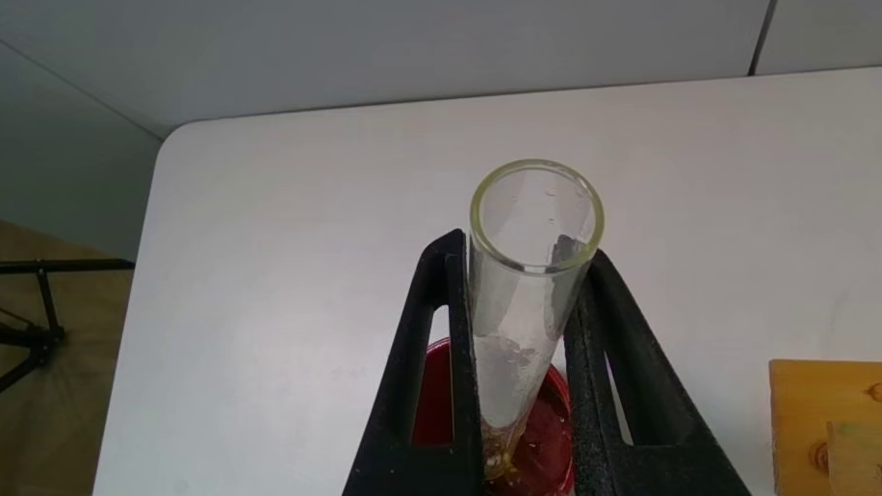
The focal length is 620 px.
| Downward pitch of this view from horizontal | 65 deg |
